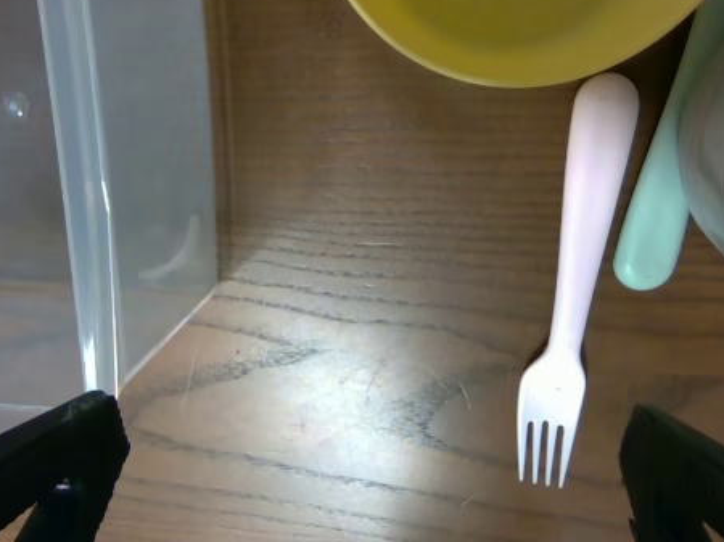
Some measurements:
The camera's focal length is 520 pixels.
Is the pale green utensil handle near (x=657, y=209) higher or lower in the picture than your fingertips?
Higher.
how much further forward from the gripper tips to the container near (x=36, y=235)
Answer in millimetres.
139 millimetres.
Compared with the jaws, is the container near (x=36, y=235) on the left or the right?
Left.
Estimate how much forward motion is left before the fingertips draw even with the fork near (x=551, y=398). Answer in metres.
0.096 metres.
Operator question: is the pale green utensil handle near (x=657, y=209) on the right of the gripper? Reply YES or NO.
YES.
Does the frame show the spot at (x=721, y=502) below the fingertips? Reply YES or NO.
YES.
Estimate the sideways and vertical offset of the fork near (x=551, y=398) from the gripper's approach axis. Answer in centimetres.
Right 7.5 centimetres, then down 7.1 centimetres.
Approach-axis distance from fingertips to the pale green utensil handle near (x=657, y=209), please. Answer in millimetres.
103 millimetres.
